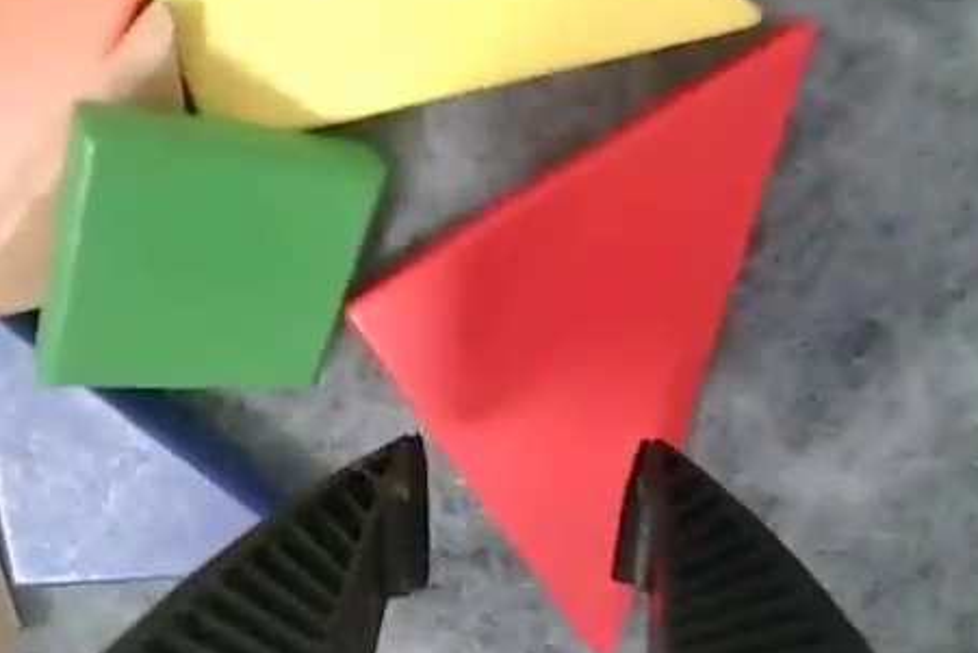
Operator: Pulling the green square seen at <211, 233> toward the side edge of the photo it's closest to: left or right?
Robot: Left.
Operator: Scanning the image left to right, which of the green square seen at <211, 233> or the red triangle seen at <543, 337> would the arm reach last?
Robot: The red triangle.
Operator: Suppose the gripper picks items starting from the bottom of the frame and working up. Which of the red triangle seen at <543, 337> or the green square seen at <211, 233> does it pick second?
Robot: The green square.
